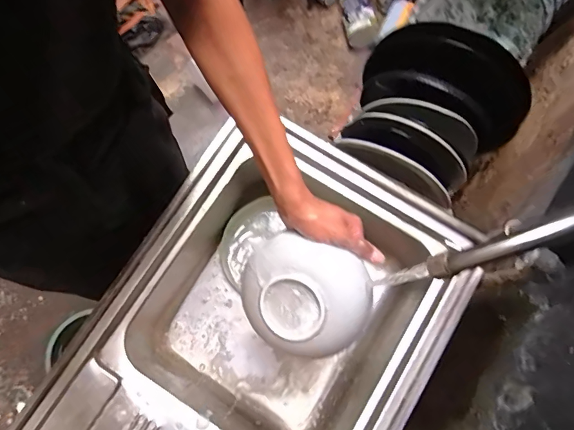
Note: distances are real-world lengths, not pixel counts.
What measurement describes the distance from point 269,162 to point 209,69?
0.12 meters

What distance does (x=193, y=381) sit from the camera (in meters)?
0.77

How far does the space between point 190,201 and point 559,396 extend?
1.817ft

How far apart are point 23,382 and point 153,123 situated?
1.12 metres

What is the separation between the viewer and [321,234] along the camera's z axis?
1.629 ft

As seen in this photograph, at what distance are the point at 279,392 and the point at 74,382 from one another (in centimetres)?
35.8

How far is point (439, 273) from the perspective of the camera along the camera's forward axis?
35.5 cm

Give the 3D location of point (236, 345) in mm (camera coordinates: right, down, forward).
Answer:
(-97, 250, 805)

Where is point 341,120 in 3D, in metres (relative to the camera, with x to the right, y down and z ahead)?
(0.195, -0.342, 1.534)

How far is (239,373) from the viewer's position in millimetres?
793

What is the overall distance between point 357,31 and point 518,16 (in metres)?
0.87

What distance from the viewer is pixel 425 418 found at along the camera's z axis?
27.54 inches

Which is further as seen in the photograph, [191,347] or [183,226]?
[191,347]

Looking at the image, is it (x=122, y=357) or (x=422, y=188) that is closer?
(x=122, y=357)

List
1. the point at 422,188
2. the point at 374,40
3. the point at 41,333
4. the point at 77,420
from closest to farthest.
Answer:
the point at 77,420, the point at 422,188, the point at 41,333, the point at 374,40

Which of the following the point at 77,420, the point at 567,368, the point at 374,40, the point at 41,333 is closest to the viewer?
the point at 567,368

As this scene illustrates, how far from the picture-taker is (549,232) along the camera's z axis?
1.024 ft

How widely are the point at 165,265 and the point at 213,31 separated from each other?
1.279 feet

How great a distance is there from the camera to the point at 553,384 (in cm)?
47.6

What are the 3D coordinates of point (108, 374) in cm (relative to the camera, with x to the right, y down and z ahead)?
(-27.1, 24.2, 63.2)

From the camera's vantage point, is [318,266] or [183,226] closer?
[318,266]

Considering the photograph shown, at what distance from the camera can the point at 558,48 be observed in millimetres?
1318

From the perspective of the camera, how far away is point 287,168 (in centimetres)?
48.2
